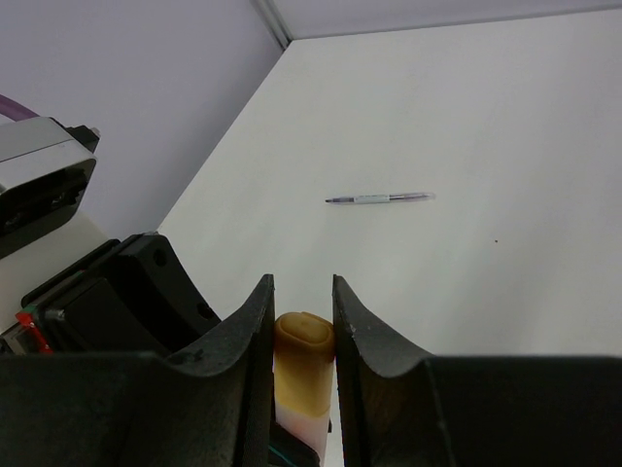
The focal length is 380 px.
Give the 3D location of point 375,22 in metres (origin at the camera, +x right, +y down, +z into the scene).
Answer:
(0.123, -0.392, 0.699)

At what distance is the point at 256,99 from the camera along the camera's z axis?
759 mm

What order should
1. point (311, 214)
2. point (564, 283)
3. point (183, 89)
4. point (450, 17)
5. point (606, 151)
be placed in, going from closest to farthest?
point (564, 283)
point (606, 151)
point (311, 214)
point (450, 17)
point (183, 89)

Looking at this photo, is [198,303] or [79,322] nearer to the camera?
[79,322]

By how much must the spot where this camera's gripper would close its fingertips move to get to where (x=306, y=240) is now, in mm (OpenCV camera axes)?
(-2, -12, 359)

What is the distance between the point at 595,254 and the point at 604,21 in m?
0.329

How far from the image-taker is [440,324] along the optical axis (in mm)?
373

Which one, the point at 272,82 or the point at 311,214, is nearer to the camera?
the point at 311,214

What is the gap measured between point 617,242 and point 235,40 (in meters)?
0.739

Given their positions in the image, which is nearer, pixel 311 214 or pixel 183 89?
pixel 311 214

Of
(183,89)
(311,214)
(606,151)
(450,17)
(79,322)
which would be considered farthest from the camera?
(183,89)

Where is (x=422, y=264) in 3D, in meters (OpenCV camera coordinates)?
(0.123, 0.032, 0.415)

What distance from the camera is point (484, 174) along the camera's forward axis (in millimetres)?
437

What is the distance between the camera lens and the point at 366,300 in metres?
0.423

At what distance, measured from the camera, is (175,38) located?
0.685 meters

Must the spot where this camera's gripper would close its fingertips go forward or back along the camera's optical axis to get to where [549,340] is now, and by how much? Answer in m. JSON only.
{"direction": "forward", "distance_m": 0.176}

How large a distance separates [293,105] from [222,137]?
20.1 cm

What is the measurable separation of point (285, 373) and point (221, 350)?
62 millimetres

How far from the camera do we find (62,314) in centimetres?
12.8

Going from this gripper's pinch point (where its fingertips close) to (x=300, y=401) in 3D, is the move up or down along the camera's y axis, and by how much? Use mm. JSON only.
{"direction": "down", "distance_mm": 43}

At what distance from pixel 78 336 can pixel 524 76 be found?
1.825 ft

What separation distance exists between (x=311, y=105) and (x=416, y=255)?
0.364m

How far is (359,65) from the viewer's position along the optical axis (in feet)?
2.168

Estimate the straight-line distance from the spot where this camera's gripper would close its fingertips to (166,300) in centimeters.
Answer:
6.2

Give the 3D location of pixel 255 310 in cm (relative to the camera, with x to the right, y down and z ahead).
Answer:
(-1.6, 2.2, 10.9)

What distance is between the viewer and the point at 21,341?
131 millimetres

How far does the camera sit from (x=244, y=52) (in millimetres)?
803
